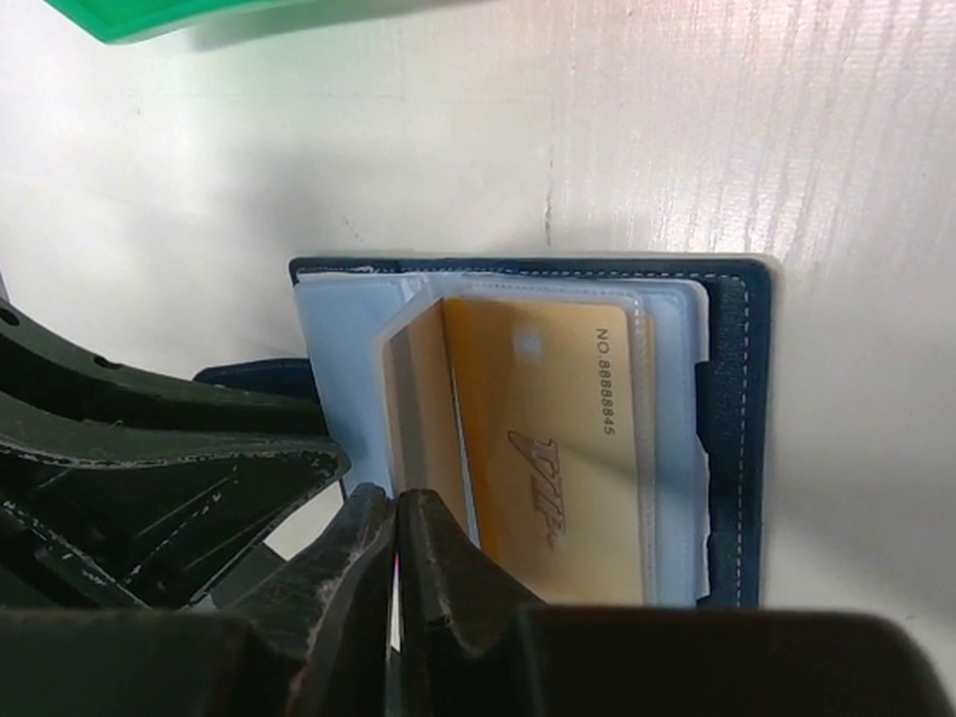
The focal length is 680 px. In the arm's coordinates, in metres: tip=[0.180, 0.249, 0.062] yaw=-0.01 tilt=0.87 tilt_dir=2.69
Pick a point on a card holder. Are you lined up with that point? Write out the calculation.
Card holder: pixel (733, 373)
Going straight down, the gripper lands at: (521, 425)
Offset right in the image ~ 0.046 m
Offset up in the image ~ 0.030 m
Image right, in the arm's axes = (cos(yaw), sin(yaw)) = (cos(-0.01), sin(-0.01)) = (1.000, -0.010)
Image up, in the arm's axes = (-sin(yaw), cos(yaw)) = (0.010, 1.000)
Move = offset right * image right + offset up * image up = 0.046 * (1.000, -0.010) + 0.030 * (0.010, 1.000) = (0.046, 0.030) m
Goal = tip + move = (0.180, 0.249) + (0.046, 0.030) = (0.226, 0.279) m
Length of the move = sqrt(0.046**2 + 0.030**2) = 0.055 m
Lined up (within 0.02 m)? 0.055 >= 0.02, so no
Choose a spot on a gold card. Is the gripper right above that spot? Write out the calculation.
Gold card: pixel (541, 371)
Going straight down, the gripper lands at: (521, 425)
Offset right in the image ~ 0.004 m
Offset up in the image ~ 0.017 m
Image right, in the arm's axes = (cos(yaw), sin(yaw)) = (cos(-0.01), sin(-0.01)) = (1.000, -0.010)
Image up, in the arm's axes = (-sin(yaw), cos(yaw)) = (0.010, 1.000)
Move = offset right * image right + offset up * image up = 0.004 * (1.000, -0.010) + 0.017 * (0.010, 1.000) = (0.004, 0.017) m
Goal = tip + move = (0.180, 0.249) + (0.004, 0.017) = (0.184, 0.266) m
Length of the move = sqrt(0.004**2 + 0.017**2) = 0.017 m
Lined up (within 0.02 m)? 0.017 < 0.02, so yes
